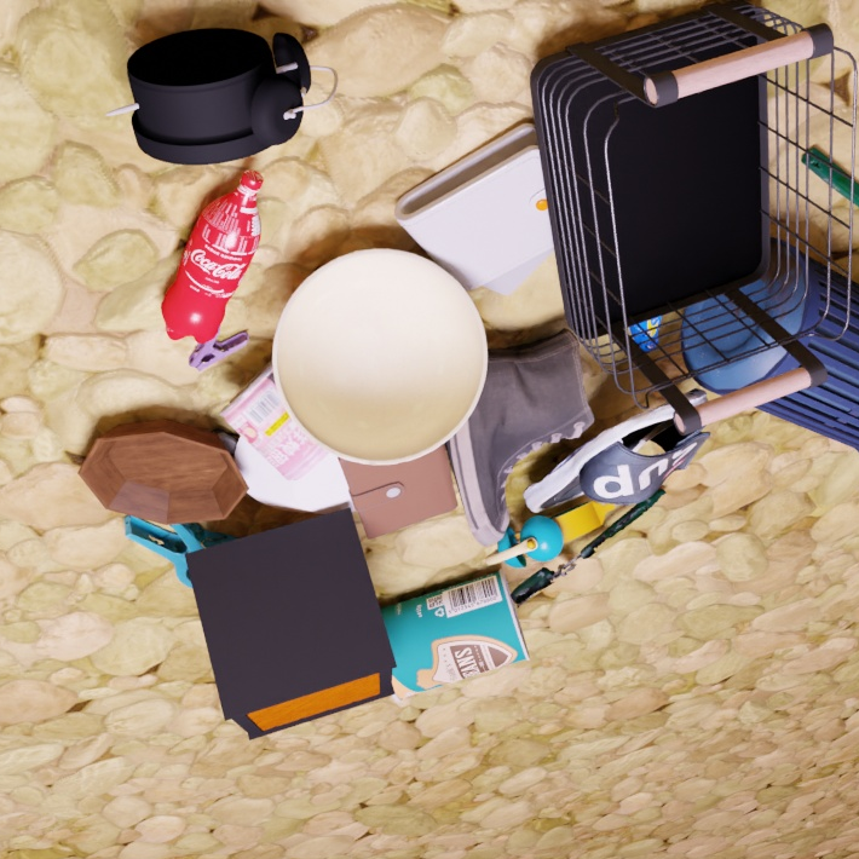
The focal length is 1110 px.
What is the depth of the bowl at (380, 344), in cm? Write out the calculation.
Edges: (271, 356), (488, 356)
Real size across the view ≈ 15.7 cm
Apparent size = 488 - 271 = 217 px
Depth = focal length × real size / apparent size = 1110 × 15.7 / 217 = 80.3 cm
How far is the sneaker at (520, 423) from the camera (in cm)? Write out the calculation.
Edges: (578, 342), (459, 494)
Real size across the view ≈ 16.5 cm
Apparent size = √((578 - 459)² + (494 - 342)²) = 193 px
Depth = focal length × real size / apparent size = 1110 × 16.5 / 193 = 94.9 cm
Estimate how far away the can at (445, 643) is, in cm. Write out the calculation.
Edges: (391, 682), (524, 640)
Real size across the view ≈ 14.6 cm
Apparent size = √((524 - 391)² + (682 - 640)²) = 139 px
Depth = focal length × real size / apparent size = 1110 × 14.6 / 139 = 116.6 cm
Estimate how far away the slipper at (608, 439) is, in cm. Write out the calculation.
Edges: (528, 509), (696, 389)
Real size across the view ≈ 17.9 cm
Apparent size = √((696 - 528)² + (509 - 389)²) = 206 px
Depth = focal length × real size / apparent size = 1110 × 17.9 / 206 = 96.5 cm
